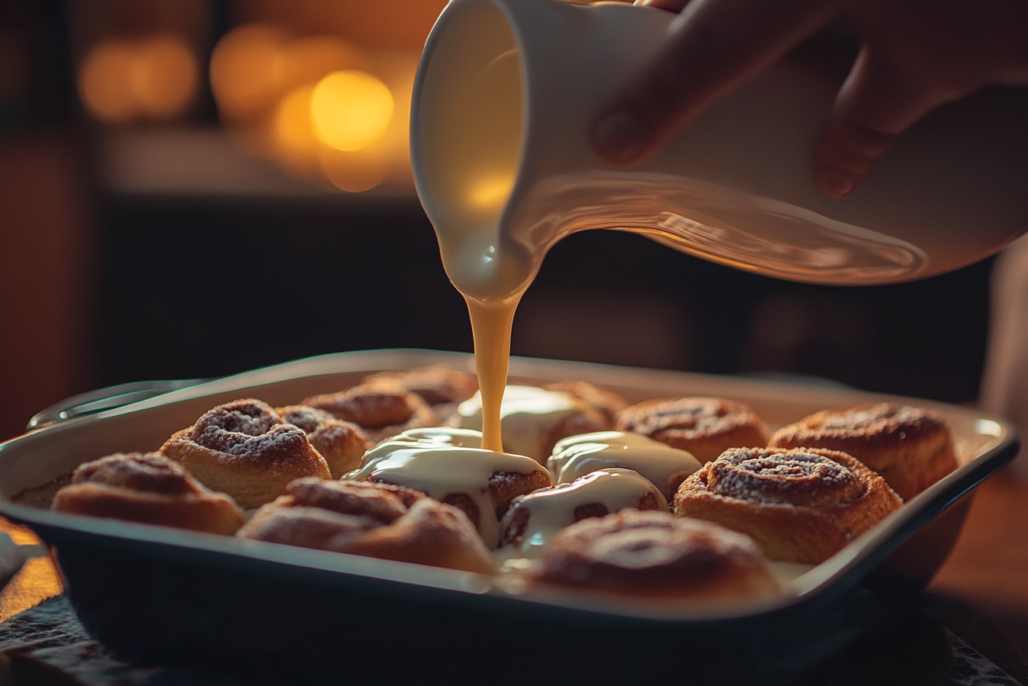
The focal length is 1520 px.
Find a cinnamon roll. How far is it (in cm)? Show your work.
Pixel: (370, 523)
Opposite edges: (259, 509), (481, 542)
Size in pixels = √((481 - 259)² + (542 - 509)²) = 224 px
True size ≈ 6.6 cm
Depth = focal length · true size / size in pixels = 1520 · 6.6 / 224 = 44.8 cm
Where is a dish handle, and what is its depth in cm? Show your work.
Pixel: (105, 401)
Opposite edges: (30, 420), (205, 379)
Size in pixels = √((205 - 30)² + (420 - 379)²) = 180 px
True size ≈ 7.3 cm
Depth = focal length · true size / size in pixels = 1520 · 7.3 / 180 = 61.6 cm
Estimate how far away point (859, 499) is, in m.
0.505
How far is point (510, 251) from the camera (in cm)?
50.6
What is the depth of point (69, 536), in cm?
42.7
